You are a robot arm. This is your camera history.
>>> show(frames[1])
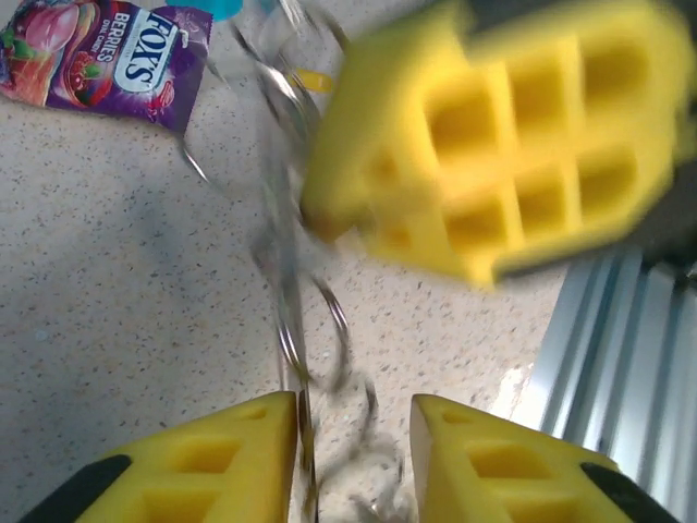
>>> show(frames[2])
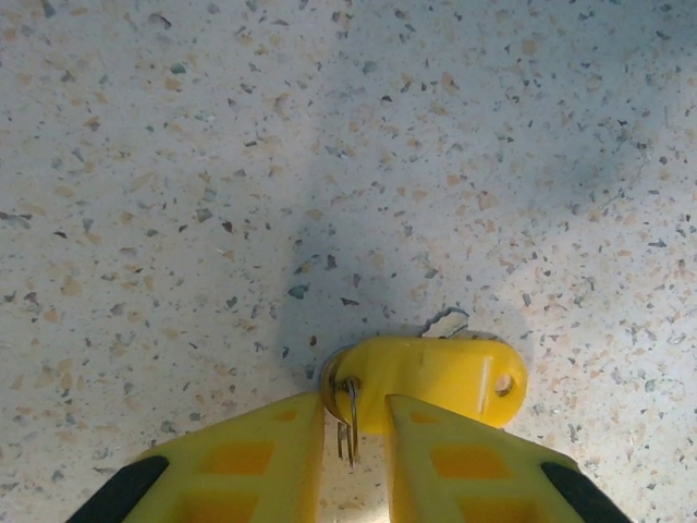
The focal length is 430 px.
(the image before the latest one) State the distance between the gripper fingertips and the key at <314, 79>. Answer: 363 mm.
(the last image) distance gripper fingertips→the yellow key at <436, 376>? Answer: About 21 mm from the yellow key at <436, 376>.
